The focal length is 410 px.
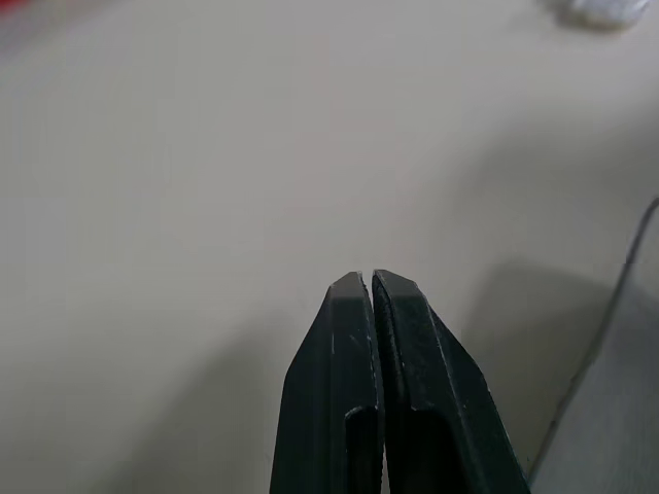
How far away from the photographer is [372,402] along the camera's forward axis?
0.058 meters

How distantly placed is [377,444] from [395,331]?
1.8 cm

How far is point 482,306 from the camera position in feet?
0.466

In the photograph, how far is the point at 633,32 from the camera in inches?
10.35

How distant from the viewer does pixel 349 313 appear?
74mm

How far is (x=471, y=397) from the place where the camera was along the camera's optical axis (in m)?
0.061

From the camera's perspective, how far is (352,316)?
7.3cm

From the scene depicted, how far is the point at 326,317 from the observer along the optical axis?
74mm

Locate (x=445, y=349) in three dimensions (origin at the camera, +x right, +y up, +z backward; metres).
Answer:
(0.019, -0.017, -0.068)

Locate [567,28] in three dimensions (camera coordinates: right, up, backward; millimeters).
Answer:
(161, 150, -270)

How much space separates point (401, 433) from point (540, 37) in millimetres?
294

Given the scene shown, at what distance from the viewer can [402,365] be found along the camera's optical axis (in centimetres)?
6.4

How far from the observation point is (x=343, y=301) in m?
0.077

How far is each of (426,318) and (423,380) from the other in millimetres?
14

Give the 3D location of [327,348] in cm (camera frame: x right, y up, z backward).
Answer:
(0.0, -1.6, -6.8)
